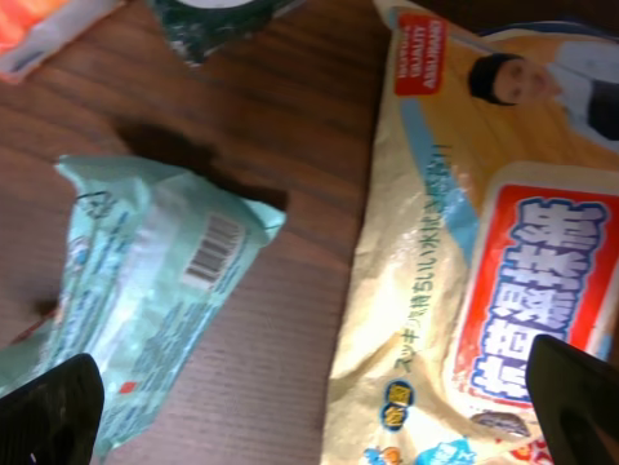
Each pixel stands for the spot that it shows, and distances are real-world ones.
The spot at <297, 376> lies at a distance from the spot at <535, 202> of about 12.3 cm.
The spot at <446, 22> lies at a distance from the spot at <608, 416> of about 12.4 cm.
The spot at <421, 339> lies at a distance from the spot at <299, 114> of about 10.2 cm.
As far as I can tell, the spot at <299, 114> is 17.2 cm from the camera.
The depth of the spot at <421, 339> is 16.4 cm.
